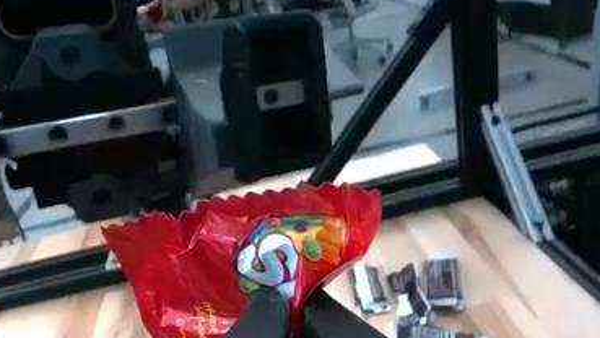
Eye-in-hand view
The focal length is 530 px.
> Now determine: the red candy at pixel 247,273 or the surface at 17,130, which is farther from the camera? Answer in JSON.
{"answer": "surface at 17,130"}
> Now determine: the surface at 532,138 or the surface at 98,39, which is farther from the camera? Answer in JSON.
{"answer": "surface at 532,138"}
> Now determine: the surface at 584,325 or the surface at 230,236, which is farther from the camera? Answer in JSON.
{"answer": "surface at 584,325"}
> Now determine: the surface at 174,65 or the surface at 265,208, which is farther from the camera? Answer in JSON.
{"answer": "surface at 174,65"}
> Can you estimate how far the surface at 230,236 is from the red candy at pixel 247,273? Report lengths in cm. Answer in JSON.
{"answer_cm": 1.2}
